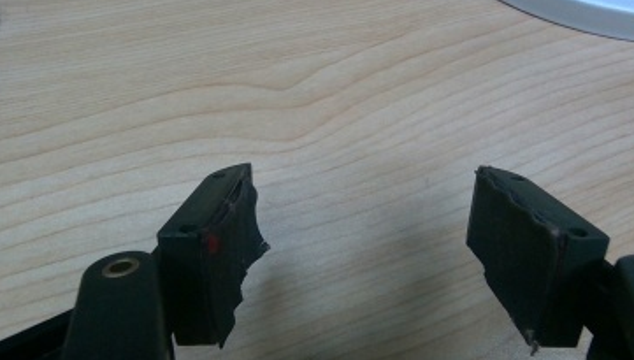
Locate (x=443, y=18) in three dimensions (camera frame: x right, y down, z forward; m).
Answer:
(0.056, -0.072, 0.167)

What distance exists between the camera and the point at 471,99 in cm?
14.4

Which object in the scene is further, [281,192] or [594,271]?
[281,192]

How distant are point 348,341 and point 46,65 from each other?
0.165 m

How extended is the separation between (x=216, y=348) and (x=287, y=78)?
10.1 centimetres

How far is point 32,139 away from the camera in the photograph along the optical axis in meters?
0.144

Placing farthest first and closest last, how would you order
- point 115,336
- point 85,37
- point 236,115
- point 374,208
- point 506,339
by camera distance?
point 85,37 → point 236,115 → point 374,208 → point 506,339 → point 115,336

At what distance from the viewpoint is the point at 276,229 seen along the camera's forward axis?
0.123 meters

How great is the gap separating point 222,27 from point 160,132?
59 millimetres

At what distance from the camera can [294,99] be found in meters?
0.148

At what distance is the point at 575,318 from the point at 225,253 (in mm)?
68

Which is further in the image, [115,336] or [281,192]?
[281,192]

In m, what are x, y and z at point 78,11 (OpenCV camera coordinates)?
(-0.112, -0.079, 0.179)

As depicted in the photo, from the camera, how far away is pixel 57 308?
0.113m

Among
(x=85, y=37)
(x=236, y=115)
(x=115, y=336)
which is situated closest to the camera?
(x=115, y=336)

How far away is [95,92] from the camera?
15.4 cm

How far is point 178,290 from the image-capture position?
0.232 ft

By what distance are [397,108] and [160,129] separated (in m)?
0.090

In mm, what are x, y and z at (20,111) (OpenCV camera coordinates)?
(-116, -27, 151)

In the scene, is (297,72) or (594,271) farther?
(297,72)

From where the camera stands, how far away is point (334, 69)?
0.155 m

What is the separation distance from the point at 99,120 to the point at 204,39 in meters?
0.055

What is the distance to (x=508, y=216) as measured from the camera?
0.266ft
